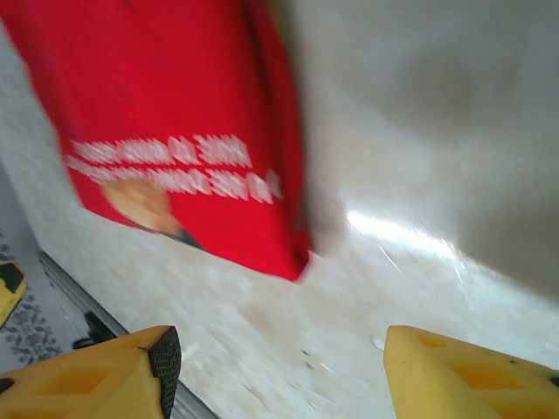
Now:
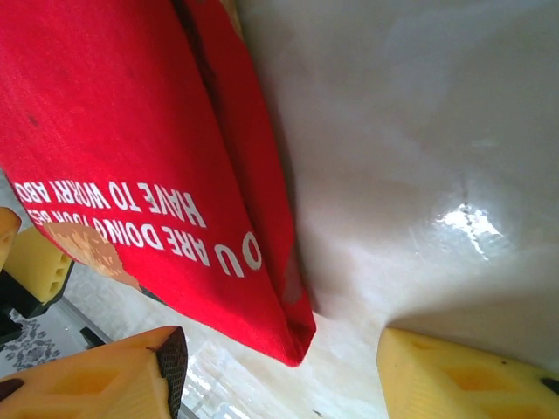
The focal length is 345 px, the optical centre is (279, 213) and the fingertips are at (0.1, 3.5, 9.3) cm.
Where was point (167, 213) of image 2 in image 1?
[216, 158]
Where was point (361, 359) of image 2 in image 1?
[343, 288]
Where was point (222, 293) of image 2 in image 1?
[252, 223]
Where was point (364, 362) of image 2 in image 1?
[345, 291]
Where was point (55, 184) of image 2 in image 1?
[125, 145]
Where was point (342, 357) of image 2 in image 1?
[329, 289]
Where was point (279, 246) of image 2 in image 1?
[294, 191]
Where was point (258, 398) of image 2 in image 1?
[253, 351]
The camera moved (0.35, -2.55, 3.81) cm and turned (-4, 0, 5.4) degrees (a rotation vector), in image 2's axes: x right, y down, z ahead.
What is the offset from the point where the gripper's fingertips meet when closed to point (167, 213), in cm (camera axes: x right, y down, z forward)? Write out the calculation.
In image 1: (216, 158)
Lens distortion: small
With the camera's turn undone = (216, 158) rotated by (4, 0, -5.4) degrees = (209, 139)
Parallax in y = 139 − 213 = -74 px
Pixels from centre = 139 − 213 = -74 px
Depth = (focal length × move down − pixels from centre × move ahead) ÷ parallax = (345 × (-2.55) − (-74) × 3.81) ÷ (-74) = (-879.75 − (-281.94)) ÷ (-74) = -597.81 ÷ (-74) = 8.1 cm
Right of the camera = (x − centre x) × depth ÷ focal length = (167 − 279) × 8.1 ÷ 345 = -2.6 cm
Down from the camera = (y − centre y) × depth ÷ focal length = (213 − 213) × 8.1 ÷ 345 = 0.0 cm
Offset = (right, down, depth) − fingertips = (-2.6, 0.0, 8.1) − (0.1, 3.5, 9.3) = (-2.7, -3.5, -1.2) cm
Would the fingertips close on that exact spot? no
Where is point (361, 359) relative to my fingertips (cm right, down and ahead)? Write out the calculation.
In image 1: (343, 288)
Lens distortion: small
With the camera's turn undone = (343, 288) rotated by (4, 0, -5.4) degrees = (348, 257)
Parallax in y = 257 − 359 = -102 px
Pixels from centre = 257 − 213 = 44 px
Depth = (focal length × move down − pixels from centre × move ahead) ÷ parallax = (345 × (-2.55) − 44 × 3.81) ÷ (-102) = (-879.75 − 167.64) ÷ (-102) = -1047.39 ÷ (-102) = 10.3 cm
Right of the camera = (x − centre x) × depth ÷ focal length = (361 − 279) × 10.3 ÷ 345 = 2.4 cm
Down from the camera = (y − centre y) × depth ÷ focal length = (359 − 213) × 10.3 ÷ 345 = 4.4 cm
Offset = (right, down, depth) − fingertips = (2.4, 4.4, 10.3) − (0.1, 3.5, 9.3) = (2.3, 0.9, 1.0) cm
Would the fingertips close on that exact spot? maybe
